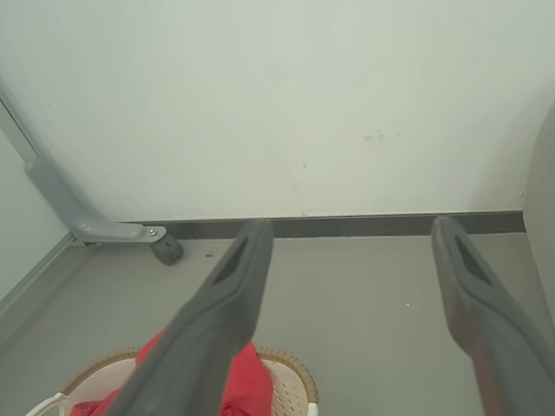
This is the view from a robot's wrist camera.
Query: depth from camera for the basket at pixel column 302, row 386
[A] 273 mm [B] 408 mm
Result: B
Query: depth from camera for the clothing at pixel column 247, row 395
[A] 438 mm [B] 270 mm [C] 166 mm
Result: A
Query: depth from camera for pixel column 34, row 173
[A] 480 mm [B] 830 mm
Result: B
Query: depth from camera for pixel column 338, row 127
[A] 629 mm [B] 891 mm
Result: A
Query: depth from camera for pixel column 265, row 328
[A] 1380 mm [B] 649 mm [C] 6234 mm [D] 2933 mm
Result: B
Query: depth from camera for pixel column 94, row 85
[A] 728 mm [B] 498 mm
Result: A
